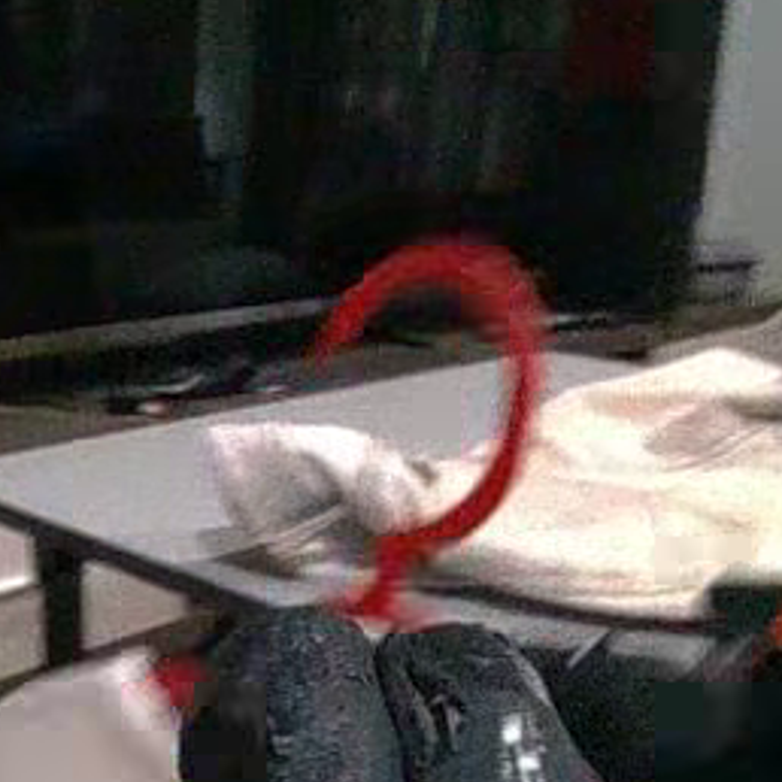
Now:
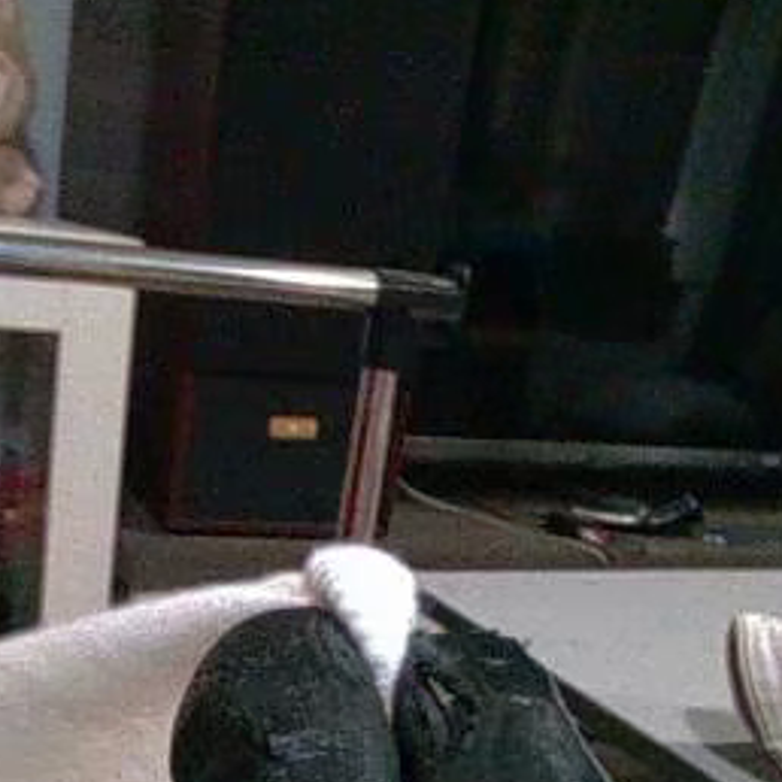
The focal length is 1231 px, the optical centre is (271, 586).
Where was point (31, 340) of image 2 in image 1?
out of view
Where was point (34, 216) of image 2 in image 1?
out of view
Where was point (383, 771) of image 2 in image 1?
on the gripper
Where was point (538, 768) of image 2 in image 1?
on the gripper
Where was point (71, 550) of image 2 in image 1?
out of view
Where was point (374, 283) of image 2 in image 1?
out of view
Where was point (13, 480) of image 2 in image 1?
out of view
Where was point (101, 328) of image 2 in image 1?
out of view
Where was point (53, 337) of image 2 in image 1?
out of view
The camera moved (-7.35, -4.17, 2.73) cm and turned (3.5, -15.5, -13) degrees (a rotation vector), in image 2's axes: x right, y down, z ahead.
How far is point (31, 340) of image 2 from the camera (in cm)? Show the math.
Same point in image 1: out of view, so can't triangulate
Depth by eye ≈ 99.7 cm
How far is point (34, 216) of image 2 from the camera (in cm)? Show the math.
Same point in image 1: out of view, so can't triangulate
Depth by eye ≈ 121.1 cm
